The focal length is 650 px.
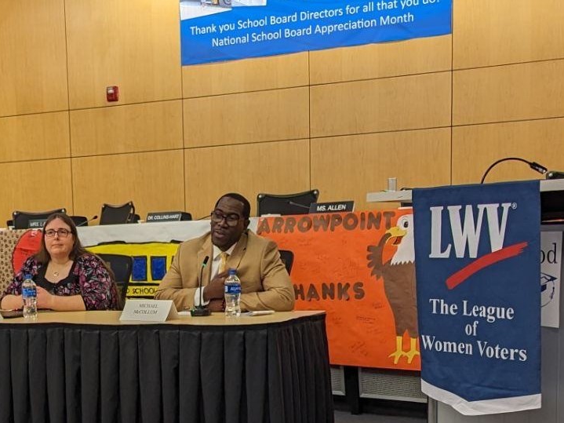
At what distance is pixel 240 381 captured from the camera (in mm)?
1903

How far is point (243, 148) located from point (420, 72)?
1.69 m

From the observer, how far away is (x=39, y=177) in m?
6.53

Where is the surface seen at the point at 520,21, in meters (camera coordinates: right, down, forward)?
(1.89, -1.54, 5.69)

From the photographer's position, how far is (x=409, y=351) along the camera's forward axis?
341 cm

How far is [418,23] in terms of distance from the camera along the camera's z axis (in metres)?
5.84

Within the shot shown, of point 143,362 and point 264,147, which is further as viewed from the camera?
point 264,147

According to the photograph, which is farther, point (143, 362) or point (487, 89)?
point (487, 89)

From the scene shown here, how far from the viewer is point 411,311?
3.40 meters

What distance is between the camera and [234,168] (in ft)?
20.5

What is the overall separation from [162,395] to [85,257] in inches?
41.7

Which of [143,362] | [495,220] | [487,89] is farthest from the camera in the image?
[487,89]

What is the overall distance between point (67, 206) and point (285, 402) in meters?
5.17

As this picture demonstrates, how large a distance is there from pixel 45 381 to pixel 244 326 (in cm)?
71

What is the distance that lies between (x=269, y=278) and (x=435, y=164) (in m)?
3.55

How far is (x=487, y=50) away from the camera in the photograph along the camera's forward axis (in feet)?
18.9

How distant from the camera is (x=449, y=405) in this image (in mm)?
1400

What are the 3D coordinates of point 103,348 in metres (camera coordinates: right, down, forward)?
(-0.56, 0.43, 1.99)

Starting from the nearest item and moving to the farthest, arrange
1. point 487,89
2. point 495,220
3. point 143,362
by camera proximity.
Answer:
point 495,220, point 143,362, point 487,89

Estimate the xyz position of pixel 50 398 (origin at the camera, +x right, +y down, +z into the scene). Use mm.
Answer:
(-744, 604, 2012)

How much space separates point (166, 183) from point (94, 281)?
12.2 feet

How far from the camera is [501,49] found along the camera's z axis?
226 inches

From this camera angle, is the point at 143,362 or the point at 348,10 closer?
the point at 143,362
